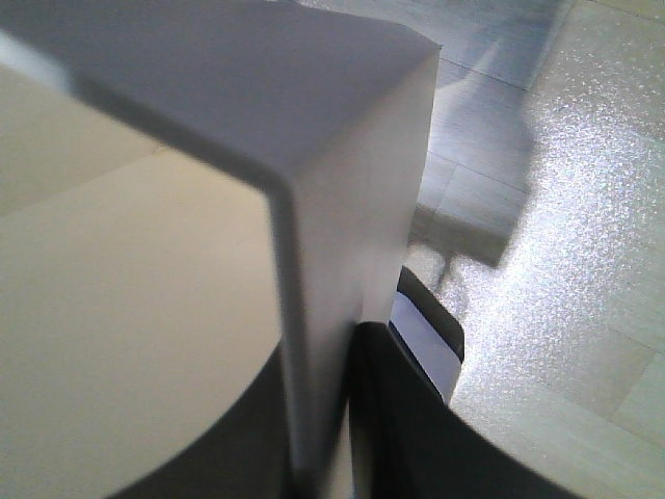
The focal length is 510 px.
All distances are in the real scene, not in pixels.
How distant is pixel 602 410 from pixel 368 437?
79.7 cm

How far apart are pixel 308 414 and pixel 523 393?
79.3cm

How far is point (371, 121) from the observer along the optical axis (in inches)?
4.10

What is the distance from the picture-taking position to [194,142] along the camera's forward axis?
0.071 m

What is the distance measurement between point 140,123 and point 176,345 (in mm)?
238

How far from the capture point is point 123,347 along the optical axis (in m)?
0.281

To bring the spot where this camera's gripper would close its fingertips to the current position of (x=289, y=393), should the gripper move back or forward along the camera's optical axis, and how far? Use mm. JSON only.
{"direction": "back", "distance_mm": 35}

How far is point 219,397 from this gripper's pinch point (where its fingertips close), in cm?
16.1

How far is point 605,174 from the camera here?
65.9 centimetres

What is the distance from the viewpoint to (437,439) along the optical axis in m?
0.072

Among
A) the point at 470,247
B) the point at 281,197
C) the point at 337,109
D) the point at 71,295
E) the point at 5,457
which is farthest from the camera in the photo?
the point at 470,247

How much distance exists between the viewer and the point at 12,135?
0.352 m

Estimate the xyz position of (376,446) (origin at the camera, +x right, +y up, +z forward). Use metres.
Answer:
(0.008, -0.036, 0.088)

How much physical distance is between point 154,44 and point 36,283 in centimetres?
27.2

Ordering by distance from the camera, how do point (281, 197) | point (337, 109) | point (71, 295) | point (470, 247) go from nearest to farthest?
point (281, 197), point (337, 109), point (71, 295), point (470, 247)

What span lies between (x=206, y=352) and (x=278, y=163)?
0.239 metres

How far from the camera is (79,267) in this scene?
33.7 centimetres

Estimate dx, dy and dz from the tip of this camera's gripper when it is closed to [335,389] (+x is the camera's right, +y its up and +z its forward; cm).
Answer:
(0.1, -0.3, -1.1)

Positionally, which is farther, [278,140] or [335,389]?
[335,389]

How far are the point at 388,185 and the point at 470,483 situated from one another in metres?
0.100

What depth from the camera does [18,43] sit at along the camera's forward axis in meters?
0.076

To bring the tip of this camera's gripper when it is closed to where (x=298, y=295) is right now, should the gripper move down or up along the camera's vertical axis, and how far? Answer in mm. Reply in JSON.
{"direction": "up", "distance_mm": 20}

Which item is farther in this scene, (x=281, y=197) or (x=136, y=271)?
(x=136, y=271)

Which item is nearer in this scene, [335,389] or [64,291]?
[335,389]

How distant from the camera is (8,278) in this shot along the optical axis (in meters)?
0.312

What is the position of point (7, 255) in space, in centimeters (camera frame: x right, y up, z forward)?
(-20.7, -1.4, 33.0)

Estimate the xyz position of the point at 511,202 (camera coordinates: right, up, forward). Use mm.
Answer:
(265, 46, 762)
